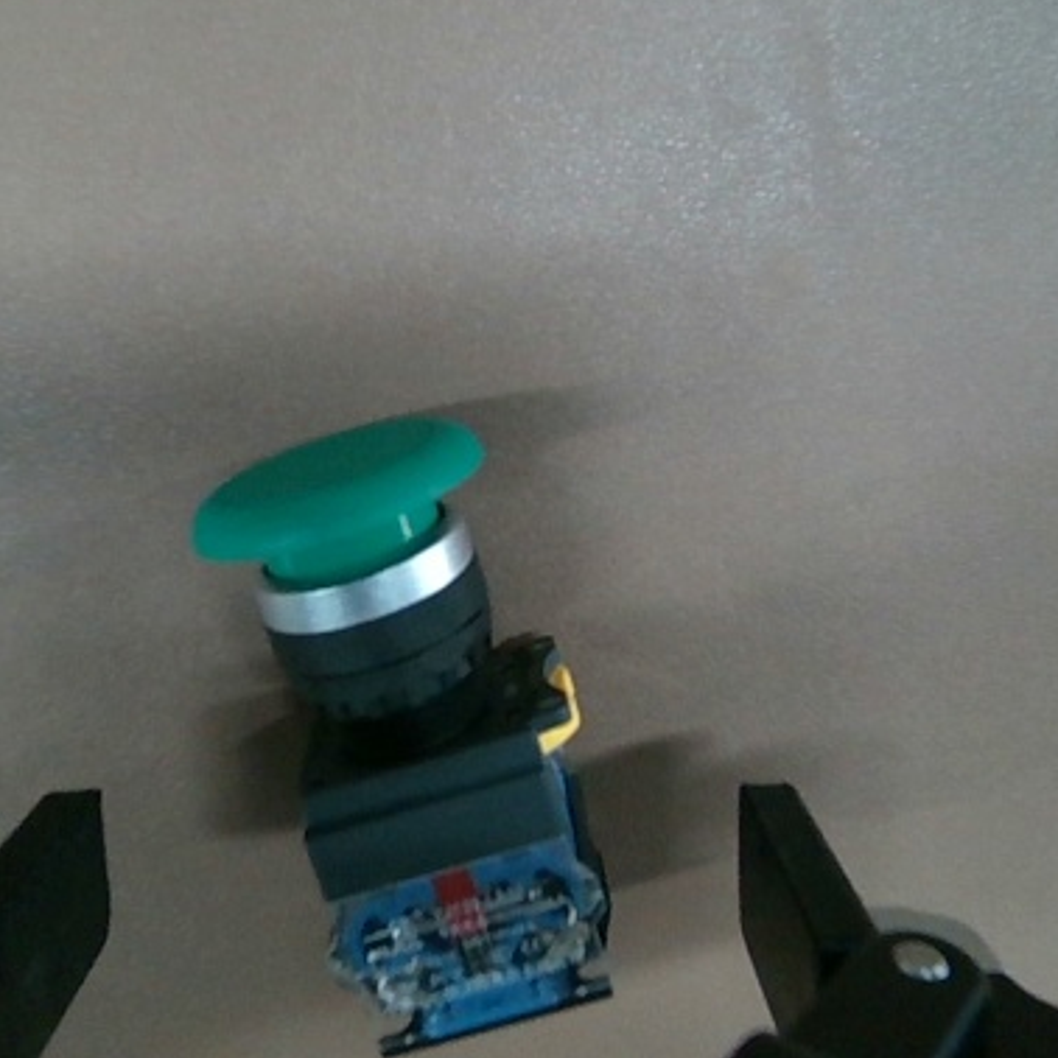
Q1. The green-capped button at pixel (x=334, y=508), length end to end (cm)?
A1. 4

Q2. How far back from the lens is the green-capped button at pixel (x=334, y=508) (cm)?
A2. 13

